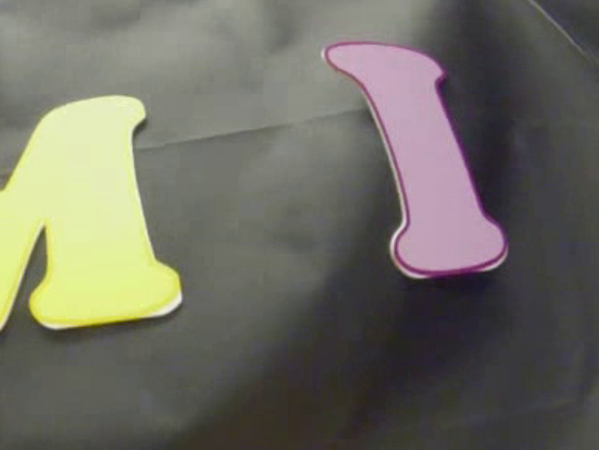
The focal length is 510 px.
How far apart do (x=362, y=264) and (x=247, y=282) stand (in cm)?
11.3

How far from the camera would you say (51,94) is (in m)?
0.519

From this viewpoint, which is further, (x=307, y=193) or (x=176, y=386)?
(x=307, y=193)

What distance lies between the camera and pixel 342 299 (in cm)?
45.2

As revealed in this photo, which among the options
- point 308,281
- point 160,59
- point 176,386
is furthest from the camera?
point 160,59

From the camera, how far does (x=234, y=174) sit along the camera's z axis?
1.614 ft

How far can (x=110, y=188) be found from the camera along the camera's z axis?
468mm

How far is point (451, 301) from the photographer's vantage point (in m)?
0.482

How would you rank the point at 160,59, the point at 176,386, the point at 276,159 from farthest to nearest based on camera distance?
the point at 160,59
the point at 276,159
the point at 176,386

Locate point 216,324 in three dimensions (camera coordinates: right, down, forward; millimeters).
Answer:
(-74, 99, 423)

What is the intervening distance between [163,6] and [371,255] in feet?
1.472

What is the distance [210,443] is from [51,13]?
644 mm

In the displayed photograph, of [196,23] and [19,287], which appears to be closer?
[19,287]

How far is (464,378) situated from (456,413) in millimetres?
39

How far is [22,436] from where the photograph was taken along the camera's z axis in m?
0.335

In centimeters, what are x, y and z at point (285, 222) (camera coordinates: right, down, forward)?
(-1.3, -0.2, 47.2)

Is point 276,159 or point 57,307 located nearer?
point 57,307

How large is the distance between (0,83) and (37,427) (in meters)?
0.467

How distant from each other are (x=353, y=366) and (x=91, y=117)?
39.3 centimetres

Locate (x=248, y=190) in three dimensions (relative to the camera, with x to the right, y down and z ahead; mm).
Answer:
(-48, -37, 485)

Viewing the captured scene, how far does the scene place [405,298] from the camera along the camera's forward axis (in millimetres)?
469

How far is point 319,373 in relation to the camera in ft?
1.403

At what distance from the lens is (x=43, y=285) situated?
1.329 feet
